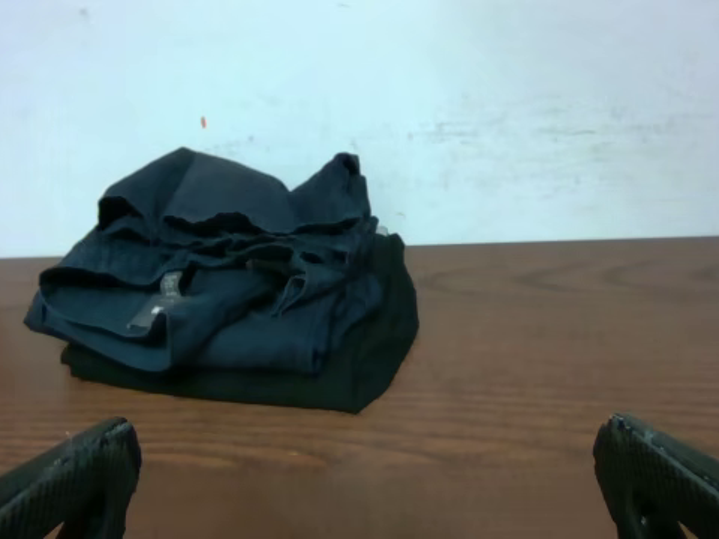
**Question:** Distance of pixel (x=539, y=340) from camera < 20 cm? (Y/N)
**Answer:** N

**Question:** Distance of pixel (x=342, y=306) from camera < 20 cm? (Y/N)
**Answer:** N

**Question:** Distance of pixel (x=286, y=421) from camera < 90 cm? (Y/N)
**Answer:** Y

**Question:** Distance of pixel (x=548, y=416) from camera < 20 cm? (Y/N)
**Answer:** N

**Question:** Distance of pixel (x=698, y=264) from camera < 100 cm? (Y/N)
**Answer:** Y

